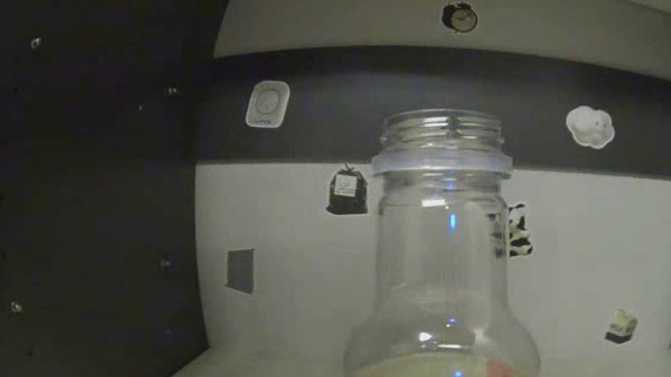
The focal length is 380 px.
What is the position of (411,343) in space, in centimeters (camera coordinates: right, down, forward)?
(1.9, 4.7, 9.2)

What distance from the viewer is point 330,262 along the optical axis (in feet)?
1.018

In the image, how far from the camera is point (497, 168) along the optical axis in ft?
0.326

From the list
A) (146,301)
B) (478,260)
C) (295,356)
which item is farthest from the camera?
(295,356)

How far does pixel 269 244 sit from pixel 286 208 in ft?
0.128

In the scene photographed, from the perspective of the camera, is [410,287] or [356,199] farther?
[356,199]

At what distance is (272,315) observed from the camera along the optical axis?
32.4 centimetres

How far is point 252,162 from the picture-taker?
1.074 ft

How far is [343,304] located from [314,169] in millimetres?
131

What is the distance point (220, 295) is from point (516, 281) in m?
0.270

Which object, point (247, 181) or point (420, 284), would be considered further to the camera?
point (247, 181)

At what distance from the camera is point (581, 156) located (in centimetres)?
26.3

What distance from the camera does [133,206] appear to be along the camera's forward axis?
0.253 meters

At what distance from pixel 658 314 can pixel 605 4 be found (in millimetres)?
362

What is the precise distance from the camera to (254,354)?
32.9 cm

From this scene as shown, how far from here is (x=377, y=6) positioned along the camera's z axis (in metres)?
0.310

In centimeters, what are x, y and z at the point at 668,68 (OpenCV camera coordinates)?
(30.5, -15.2, 24.2)

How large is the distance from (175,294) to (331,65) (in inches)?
10.22

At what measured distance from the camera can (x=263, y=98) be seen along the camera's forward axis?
1.074ft

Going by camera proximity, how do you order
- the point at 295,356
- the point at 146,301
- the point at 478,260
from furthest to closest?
1. the point at 295,356
2. the point at 146,301
3. the point at 478,260

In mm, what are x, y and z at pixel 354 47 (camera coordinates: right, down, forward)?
(9, -141, 312)

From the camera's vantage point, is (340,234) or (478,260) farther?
(340,234)

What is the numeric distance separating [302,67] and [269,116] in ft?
0.185
